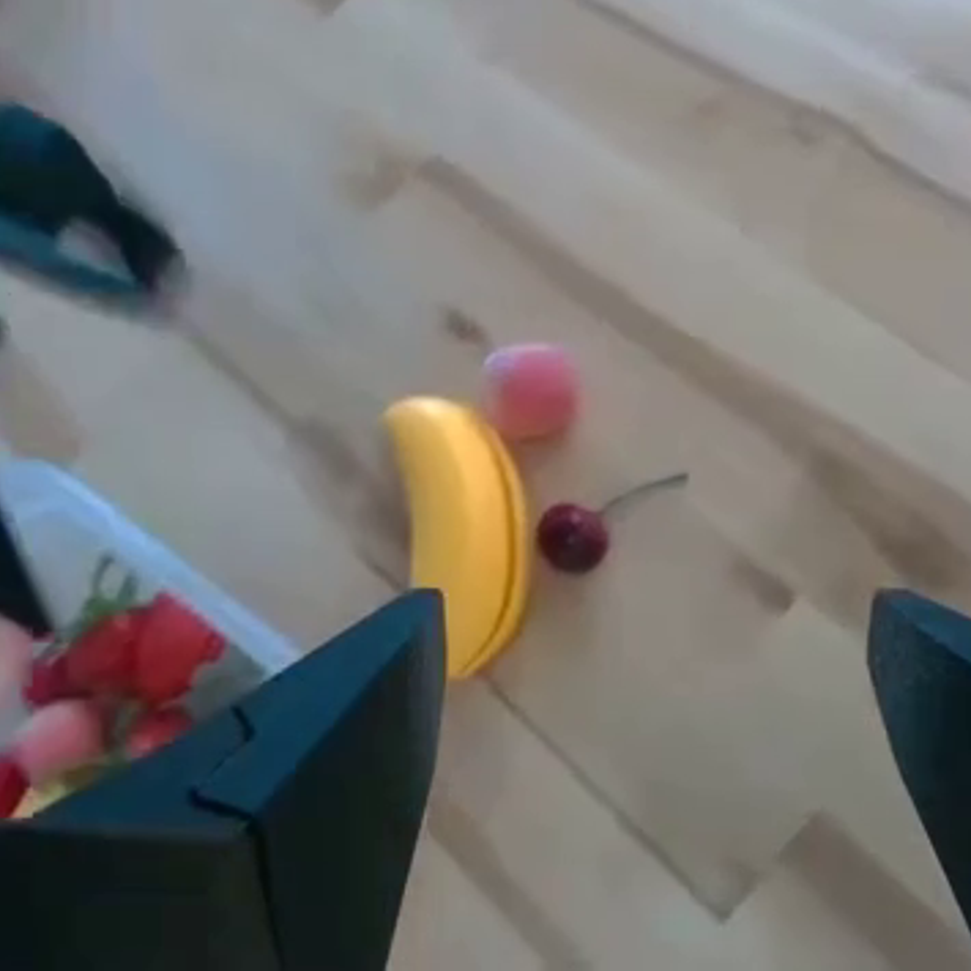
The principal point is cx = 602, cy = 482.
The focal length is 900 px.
**Question:** Could you estimate the x, y, z coordinates of the cherry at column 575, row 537 relative to the camera? I'd like them in cm, and the axes are x right, y down, z forward.
**Answer:** (-0.7, 1.9, 28.3)

**Question:** Please provide the camera-relative position of the banana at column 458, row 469 as an (x, y, z) triple in cm, using the convention x right, y down, z forward.
**Answer:** (-4.4, -0.3, 28.1)

